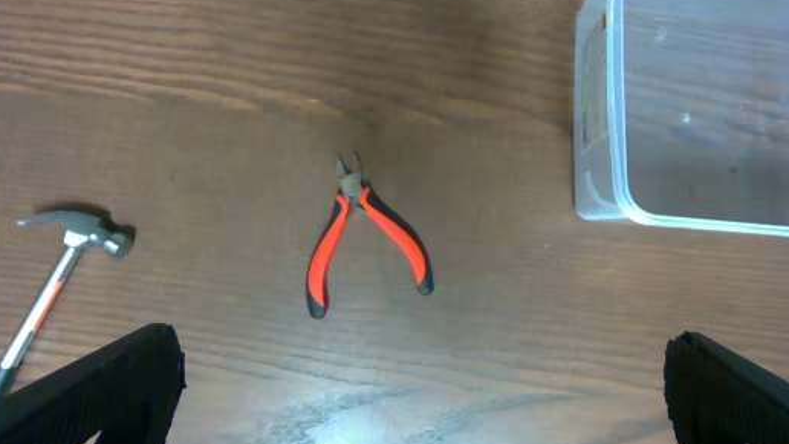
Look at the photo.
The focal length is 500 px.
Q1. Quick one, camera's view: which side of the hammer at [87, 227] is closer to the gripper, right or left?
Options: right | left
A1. right

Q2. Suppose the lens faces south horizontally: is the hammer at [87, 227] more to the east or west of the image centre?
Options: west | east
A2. east

